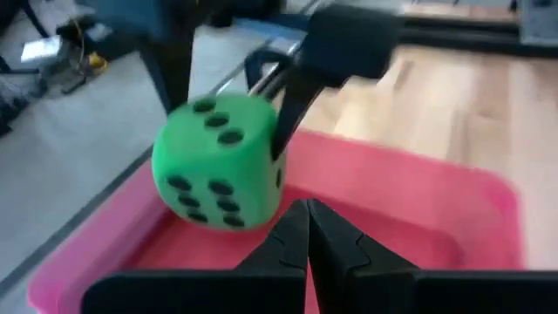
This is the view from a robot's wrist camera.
[request] how far away is the bright green die from the gripper's fingertips in x, y and z? use centimeters and camera axes x right, y down, z forward, measuring from the fingertips.
[reply] (-4.7, -1.0, 5.7)
